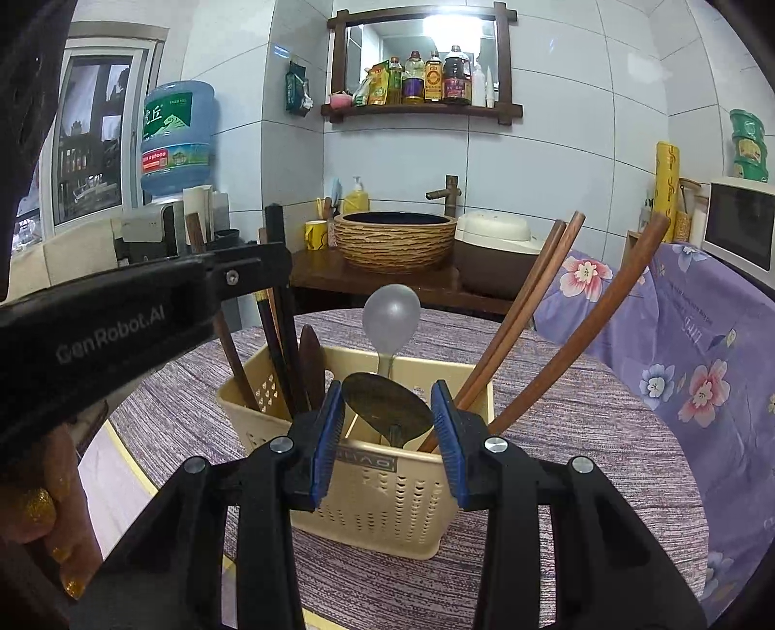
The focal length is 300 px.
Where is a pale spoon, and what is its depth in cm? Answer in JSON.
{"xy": [391, 317], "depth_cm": 17.6}
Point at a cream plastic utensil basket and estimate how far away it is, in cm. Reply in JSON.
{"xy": [382, 489], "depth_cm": 13.4}
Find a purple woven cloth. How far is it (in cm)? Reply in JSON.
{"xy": [581, 435], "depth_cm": 28.7}
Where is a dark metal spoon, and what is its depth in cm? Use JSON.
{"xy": [387, 404], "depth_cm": 14.6}
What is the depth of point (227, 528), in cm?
18.3
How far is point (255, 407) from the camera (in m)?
0.16
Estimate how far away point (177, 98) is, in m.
0.56
